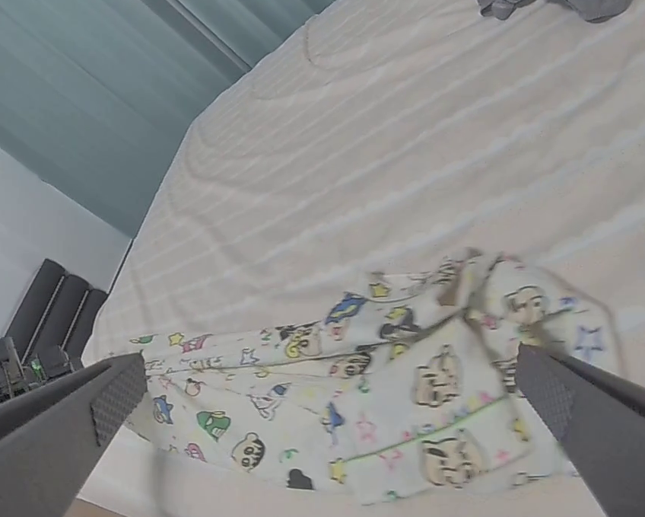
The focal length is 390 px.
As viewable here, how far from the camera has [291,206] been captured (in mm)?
654

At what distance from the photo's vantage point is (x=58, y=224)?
232.7cm

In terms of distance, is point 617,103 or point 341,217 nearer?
point 617,103

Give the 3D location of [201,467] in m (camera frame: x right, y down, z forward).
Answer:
(-0.150, 0.271, 0.481)

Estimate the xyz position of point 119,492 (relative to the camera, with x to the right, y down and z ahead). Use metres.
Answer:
(-0.325, 0.398, 0.581)

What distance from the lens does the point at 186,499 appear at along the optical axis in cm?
47.5

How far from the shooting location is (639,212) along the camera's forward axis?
263 mm

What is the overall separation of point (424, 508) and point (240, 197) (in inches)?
26.66

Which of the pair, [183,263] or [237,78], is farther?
[237,78]

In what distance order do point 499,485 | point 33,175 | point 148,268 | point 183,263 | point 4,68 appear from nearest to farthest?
point 499,485
point 183,263
point 148,268
point 4,68
point 33,175

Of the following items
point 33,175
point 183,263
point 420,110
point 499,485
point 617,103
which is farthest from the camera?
point 33,175

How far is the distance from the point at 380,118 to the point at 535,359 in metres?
0.558

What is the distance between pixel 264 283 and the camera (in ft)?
1.956

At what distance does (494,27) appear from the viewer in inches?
19.52

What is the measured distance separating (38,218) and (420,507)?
2.754 meters

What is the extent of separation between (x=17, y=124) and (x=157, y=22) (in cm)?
125.2

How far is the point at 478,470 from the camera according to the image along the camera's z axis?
26.5 cm

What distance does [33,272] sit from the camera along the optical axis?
2153 mm

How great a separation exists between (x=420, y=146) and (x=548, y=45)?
8.45 inches

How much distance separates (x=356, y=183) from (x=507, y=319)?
311 mm

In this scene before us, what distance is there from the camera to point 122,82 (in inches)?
67.74

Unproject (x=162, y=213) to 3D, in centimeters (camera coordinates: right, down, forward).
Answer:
(-51.6, -13.0, 121.3)

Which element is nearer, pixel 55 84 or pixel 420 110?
pixel 420 110
